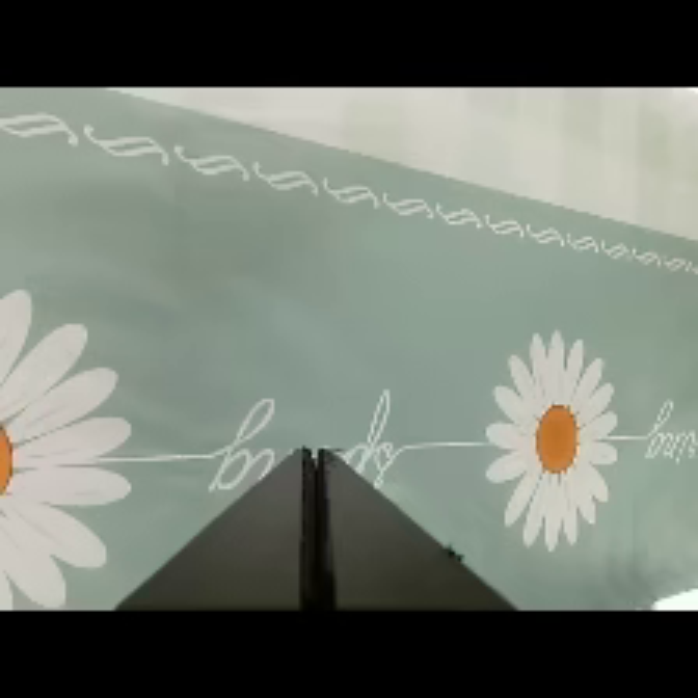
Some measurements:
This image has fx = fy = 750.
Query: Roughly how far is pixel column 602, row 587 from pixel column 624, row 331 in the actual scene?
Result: 15.6 cm
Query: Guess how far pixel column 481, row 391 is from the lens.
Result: 38.6 cm
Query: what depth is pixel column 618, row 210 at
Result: 46.1 cm
